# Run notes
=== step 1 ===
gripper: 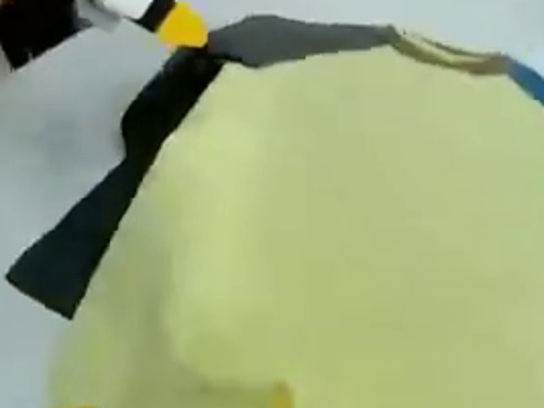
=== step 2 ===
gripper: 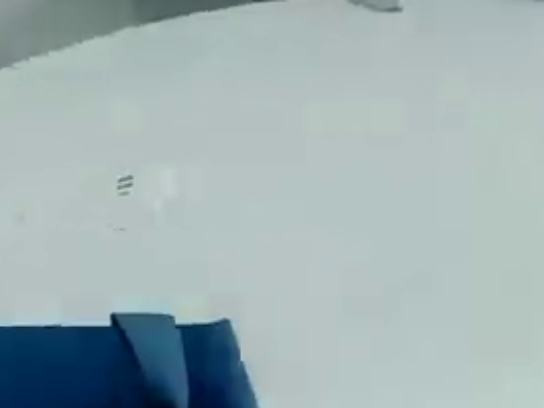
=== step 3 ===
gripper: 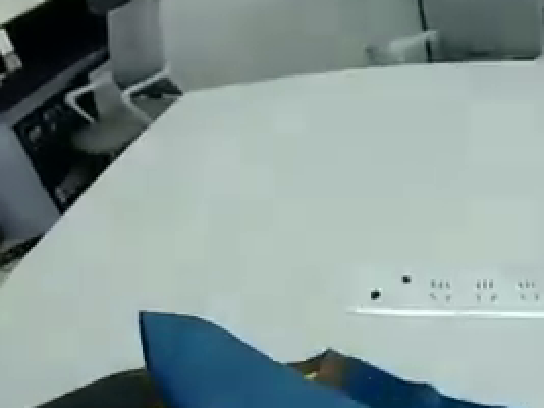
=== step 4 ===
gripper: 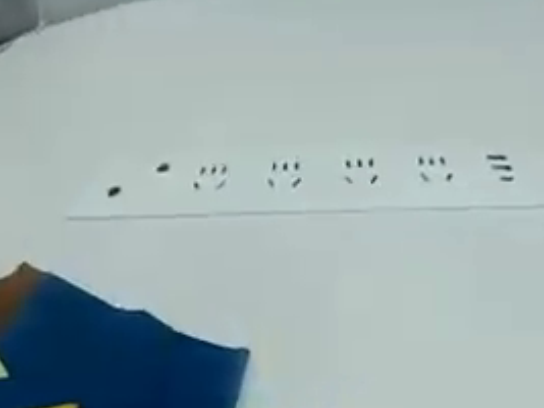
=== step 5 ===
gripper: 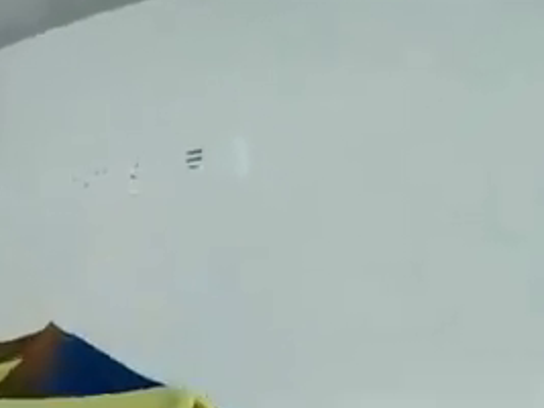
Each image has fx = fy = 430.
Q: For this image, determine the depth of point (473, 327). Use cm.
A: 19.6
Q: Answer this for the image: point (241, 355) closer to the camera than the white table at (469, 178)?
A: yes
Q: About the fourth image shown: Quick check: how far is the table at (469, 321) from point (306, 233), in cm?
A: 8.6
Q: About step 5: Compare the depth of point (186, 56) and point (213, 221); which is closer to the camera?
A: point (213, 221)
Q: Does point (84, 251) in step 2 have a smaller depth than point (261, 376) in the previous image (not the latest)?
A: no
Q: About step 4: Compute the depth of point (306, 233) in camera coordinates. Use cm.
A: 20.2
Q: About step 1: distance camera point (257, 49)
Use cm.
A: 34.5
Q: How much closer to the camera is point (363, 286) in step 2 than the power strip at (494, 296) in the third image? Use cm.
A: 11.5
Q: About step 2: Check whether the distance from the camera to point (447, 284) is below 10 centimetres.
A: no
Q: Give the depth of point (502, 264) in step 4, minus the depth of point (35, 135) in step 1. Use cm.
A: -12.5
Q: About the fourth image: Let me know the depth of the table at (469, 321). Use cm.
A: 15.4
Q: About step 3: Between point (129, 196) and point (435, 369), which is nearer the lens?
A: point (435, 369)
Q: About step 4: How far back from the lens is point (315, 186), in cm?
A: 22.7
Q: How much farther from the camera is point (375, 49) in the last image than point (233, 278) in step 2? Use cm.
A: 20.3
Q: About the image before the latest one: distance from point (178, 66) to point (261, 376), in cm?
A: 33.1
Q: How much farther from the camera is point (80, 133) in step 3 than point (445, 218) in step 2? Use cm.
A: 169.9
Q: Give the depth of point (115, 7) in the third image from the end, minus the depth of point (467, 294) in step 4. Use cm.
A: 193.6
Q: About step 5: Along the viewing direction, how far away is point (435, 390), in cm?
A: 17.6
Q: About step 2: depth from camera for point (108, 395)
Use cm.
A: 16.9
